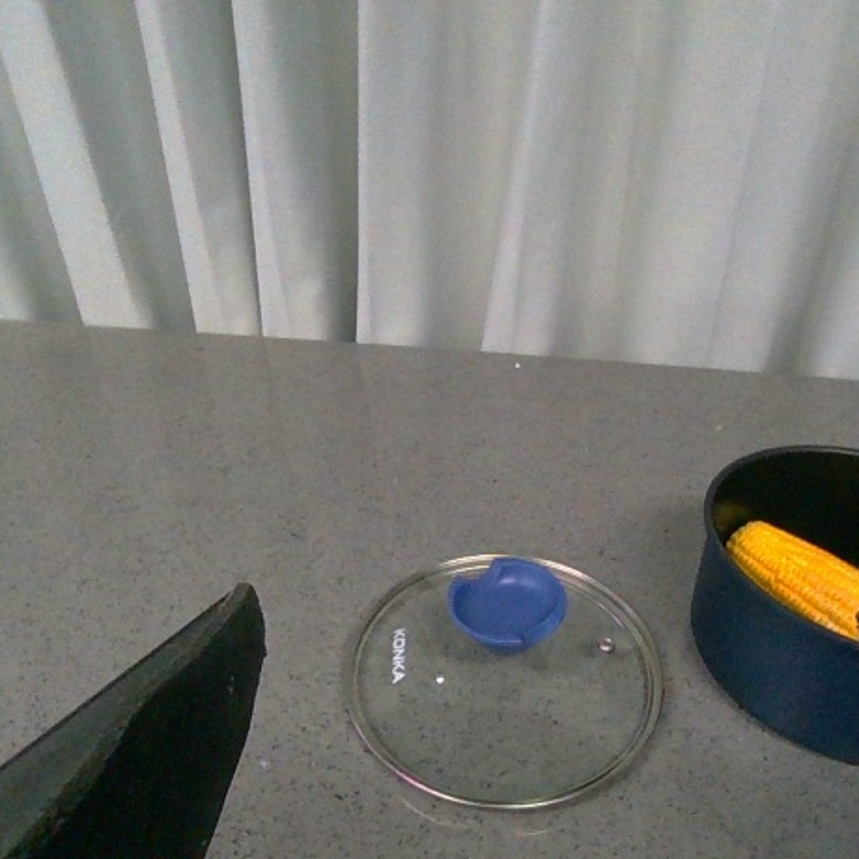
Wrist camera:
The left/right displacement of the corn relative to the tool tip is 6.5 in right.
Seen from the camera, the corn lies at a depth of 14.8 in.
